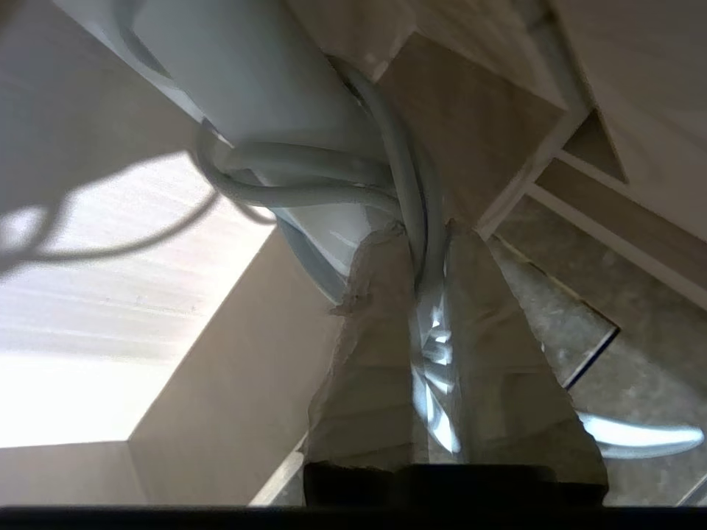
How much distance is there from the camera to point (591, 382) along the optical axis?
0.29m

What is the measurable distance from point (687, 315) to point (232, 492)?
30.6cm

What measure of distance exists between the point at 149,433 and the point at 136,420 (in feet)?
0.08

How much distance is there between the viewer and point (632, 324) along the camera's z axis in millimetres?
285

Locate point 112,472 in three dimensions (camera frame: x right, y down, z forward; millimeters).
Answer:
(-183, 158, 372)

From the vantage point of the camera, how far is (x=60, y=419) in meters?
0.37

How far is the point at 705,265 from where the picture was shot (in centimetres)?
20.4

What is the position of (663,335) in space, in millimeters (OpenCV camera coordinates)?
(188, 43, 273)

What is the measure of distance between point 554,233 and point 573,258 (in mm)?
23

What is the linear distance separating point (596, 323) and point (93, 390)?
0.36m

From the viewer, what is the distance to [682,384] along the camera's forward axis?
0.858ft

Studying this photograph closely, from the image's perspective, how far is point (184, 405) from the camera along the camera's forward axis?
365mm

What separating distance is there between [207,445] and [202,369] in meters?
0.06

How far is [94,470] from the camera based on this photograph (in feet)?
1.20

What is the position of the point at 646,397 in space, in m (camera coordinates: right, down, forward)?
(0.176, 0.080, 0.272)

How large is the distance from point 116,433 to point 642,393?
391 millimetres

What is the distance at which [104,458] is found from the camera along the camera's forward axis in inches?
14.90

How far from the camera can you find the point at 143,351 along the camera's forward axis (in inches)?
14.43
